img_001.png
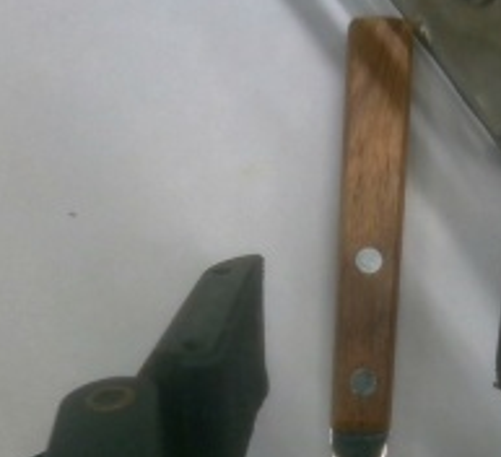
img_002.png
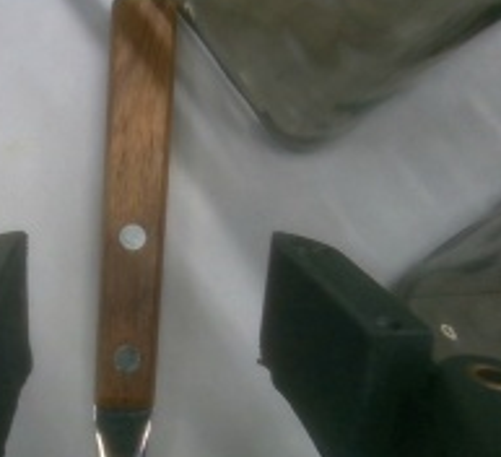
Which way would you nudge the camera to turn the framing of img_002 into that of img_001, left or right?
Left.
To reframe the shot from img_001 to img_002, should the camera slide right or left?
Right.
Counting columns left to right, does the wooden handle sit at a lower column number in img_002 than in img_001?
Yes.
